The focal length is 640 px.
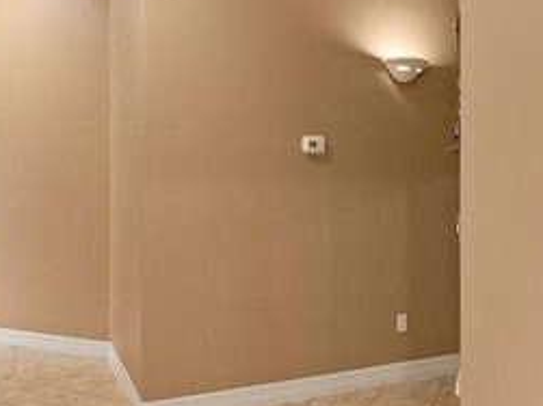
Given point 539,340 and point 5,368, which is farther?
point 5,368

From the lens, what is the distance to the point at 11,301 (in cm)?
494

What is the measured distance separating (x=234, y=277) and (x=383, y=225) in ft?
3.31

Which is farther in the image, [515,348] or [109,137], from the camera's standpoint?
[109,137]

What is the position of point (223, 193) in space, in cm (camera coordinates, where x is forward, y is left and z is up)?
(352, 26, 6)

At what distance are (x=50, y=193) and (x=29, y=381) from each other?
1377 millimetres

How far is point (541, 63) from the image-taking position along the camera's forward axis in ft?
6.41

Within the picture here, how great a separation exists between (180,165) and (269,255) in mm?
725

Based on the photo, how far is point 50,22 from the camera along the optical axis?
4723mm

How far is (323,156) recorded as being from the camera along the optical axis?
3.75 m

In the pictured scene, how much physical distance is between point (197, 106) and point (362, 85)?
41.4 inches

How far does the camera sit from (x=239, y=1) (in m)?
3.52

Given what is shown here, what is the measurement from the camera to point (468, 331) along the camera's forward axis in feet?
7.66

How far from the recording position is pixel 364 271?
3875 mm

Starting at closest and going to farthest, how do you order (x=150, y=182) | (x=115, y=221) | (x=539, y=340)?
(x=539, y=340) < (x=150, y=182) < (x=115, y=221)

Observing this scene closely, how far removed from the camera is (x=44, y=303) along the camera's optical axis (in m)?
4.81

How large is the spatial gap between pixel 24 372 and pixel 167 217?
1740 millimetres

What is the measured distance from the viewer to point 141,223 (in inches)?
134

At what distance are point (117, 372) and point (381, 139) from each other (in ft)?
7.44

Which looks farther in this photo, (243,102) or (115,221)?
(115,221)

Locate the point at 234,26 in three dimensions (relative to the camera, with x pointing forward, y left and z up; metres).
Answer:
(3.51, 0.20, 0.98)

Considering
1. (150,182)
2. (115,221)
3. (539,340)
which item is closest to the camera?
(539,340)

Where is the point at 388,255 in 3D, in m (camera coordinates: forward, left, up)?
(3.94, -0.73, -0.32)
